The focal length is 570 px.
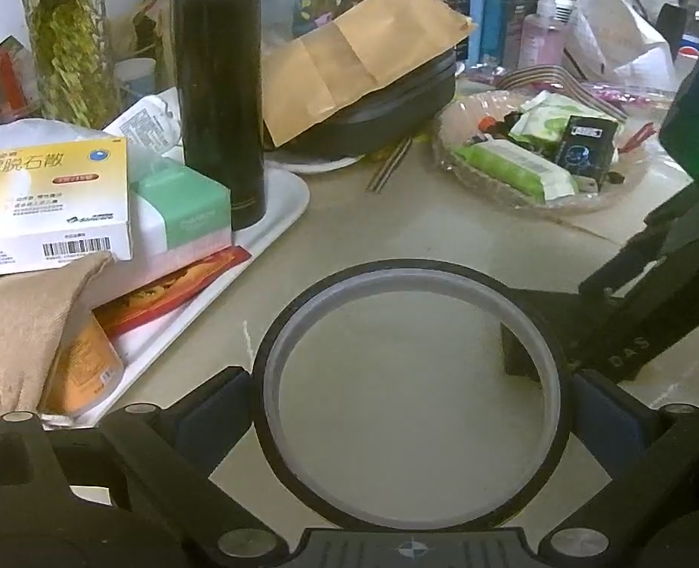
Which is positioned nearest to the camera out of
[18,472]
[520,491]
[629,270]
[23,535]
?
[23,535]

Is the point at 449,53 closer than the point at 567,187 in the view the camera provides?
No

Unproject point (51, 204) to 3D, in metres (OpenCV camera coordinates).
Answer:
(-0.177, -0.044, 0.296)

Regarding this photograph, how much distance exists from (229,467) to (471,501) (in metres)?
0.181

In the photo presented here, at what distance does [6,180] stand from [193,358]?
0.166 meters

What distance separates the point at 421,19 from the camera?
473 millimetres

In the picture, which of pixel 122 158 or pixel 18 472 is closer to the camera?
pixel 18 472

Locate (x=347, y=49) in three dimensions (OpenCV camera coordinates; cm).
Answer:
(-0.5, -21.2, 47.8)

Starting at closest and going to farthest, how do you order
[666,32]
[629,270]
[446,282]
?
[446,282]
[629,270]
[666,32]

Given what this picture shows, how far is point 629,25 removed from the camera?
61.4 centimetres

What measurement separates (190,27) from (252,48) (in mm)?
51

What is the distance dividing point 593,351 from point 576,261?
0.626ft

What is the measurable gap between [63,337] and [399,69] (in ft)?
1.112

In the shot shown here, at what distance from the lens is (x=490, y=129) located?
1.900 feet

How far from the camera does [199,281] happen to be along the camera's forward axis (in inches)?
14.73

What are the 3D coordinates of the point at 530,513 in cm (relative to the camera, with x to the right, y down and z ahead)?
(8.8, 11.7, 25.5)

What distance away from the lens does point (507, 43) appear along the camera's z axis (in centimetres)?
70.1

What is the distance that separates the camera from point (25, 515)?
0.062 meters

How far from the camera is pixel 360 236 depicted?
44.7 centimetres

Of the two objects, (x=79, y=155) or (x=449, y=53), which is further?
(x=449, y=53)

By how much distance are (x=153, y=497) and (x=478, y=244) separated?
15.48 inches

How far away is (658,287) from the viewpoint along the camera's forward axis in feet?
0.736

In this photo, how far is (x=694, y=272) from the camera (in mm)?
200
